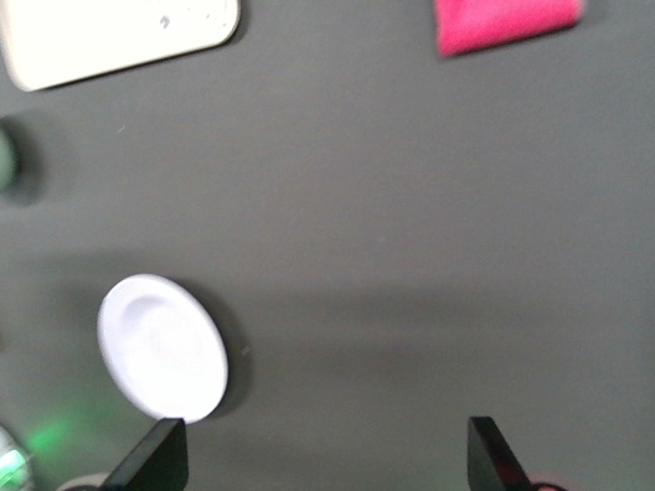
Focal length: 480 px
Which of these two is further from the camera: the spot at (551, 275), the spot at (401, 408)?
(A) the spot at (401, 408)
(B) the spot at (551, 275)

(A) the spot at (401, 408)

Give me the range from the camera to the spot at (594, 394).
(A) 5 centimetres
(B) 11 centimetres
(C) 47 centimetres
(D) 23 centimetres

(C) 47 centimetres

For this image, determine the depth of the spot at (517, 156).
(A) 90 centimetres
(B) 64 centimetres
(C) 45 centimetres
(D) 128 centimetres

(C) 45 centimetres

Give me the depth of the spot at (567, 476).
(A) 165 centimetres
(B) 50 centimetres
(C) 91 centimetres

(B) 50 centimetres

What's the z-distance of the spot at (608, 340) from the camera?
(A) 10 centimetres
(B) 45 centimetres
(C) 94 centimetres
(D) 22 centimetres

(B) 45 centimetres

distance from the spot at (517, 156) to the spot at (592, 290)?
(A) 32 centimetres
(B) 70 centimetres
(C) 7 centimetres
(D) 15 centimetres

(D) 15 centimetres

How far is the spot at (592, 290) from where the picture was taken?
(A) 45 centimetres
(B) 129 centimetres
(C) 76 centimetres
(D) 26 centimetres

(A) 45 centimetres

